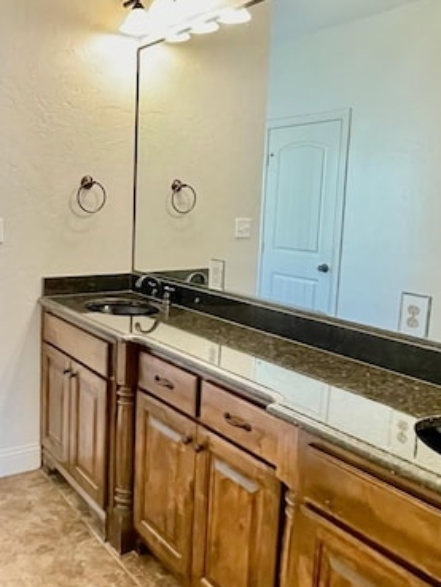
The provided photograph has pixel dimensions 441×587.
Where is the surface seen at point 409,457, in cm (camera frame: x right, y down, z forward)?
(37, 33, 127)

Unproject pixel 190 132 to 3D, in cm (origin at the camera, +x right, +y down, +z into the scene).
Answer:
(-16, -79, 282)

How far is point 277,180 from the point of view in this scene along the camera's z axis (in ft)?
7.78

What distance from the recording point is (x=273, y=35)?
91.2 inches

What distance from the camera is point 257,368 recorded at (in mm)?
1864

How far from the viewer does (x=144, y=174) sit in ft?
9.64

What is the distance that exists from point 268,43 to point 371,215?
33.0 inches

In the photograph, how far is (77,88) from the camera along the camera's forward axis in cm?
269

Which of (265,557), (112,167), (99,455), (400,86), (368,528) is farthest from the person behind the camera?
(112,167)

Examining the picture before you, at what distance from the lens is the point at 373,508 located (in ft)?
4.32

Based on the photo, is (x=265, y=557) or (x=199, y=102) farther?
(x=199, y=102)

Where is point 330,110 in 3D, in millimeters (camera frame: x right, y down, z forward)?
(381, -675, 2197)

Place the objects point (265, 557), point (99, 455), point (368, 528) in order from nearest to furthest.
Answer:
1. point (368, 528)
2. point (265, 557)
3. point (99, 455)

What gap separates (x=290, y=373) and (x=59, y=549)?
4.09ft

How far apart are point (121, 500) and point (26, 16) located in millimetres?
2162

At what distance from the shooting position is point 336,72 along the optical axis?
7.10 feet

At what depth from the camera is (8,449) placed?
9.15ft

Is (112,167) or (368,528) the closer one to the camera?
(368,528)

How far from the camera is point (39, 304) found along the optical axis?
2.74 metres

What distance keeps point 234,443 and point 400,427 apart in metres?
0.49

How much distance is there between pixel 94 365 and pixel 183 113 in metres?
1.32

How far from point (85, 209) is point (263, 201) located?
3.04 feet

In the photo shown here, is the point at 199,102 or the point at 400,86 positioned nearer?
the point at 400,86
